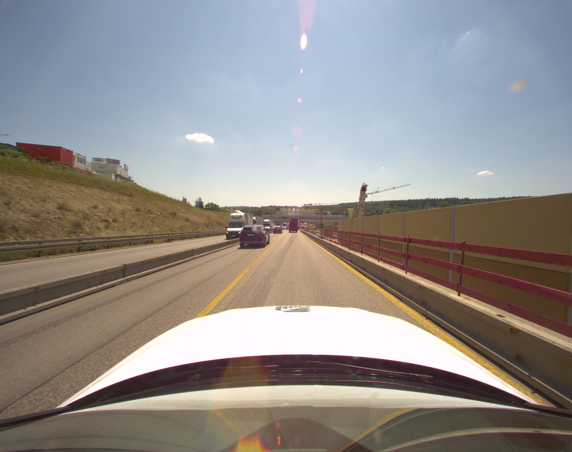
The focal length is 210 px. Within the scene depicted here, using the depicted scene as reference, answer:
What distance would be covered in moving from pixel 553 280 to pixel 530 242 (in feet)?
4.46

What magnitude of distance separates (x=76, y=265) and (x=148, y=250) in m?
5.22

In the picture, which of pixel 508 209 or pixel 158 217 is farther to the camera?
pixel 158 217

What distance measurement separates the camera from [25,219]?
15148mm

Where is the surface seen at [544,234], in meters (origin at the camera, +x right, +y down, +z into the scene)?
(8.71, 0.33, 7.34)

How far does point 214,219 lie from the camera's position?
5494cm

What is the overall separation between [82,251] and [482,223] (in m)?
21.8

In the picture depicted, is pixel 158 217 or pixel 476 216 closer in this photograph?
pixel 476 216

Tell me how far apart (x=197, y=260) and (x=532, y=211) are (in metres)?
13.4

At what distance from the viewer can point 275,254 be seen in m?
11.5

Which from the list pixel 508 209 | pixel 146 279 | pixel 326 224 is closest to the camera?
pixel 146 279

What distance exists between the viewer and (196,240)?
79.9 feet

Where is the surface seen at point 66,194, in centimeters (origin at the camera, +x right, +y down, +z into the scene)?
(-2283, -305, 2191)

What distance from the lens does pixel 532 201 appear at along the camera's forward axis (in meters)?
7.72

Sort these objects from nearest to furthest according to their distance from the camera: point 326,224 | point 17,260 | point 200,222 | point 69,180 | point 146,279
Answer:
point 146,279
point 17,260
point 69,180
point 200,222
point 326,224

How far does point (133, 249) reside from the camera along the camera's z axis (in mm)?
14775

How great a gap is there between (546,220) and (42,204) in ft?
103

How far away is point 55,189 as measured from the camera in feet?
70.2

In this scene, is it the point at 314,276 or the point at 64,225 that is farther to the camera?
the point at 64,225

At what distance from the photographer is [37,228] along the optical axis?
1500 centimetres

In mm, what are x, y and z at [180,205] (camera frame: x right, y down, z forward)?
(-24409, -4268, 47542)

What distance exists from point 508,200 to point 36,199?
31.6 m

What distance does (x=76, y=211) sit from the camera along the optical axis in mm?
20150
